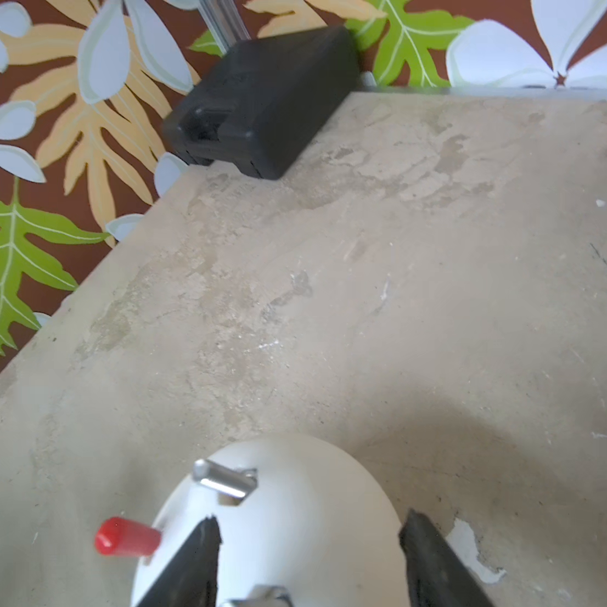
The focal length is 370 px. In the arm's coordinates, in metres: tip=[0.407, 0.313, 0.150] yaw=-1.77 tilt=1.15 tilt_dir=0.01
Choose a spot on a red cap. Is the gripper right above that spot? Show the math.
Red cap: at (138, 545)
Where the gripper would land: (360, 560)
Offset right in the picture ≈ -0.075 m
Offset up in the picture ≈ 0.004 m
Picture right, in the arm's axes = (cos(yaw), sin(yaw)) = (cos(-1.77), sin(-1.77)) = (-0.198, -0.980)
Picture up, in the arm's axes = (-sin(yaw), cos(yaw)) = (0.980, -0.198)
Move = offset right × picture right + offset up × picture up = -0.075 × (-0.198, -0.980) + 0.004 × (0.980, -0.198) = (0.019, 0.073) m
New position = tip + move = (0.407, 0.313) + (0.019, 0.073) = (0.426, 0.386) m
Length of the move = √(0.019² + 0.073²) = 0.075 m
Lined up (within 0.02 m)? 0.075 ≥ 0.02, so no
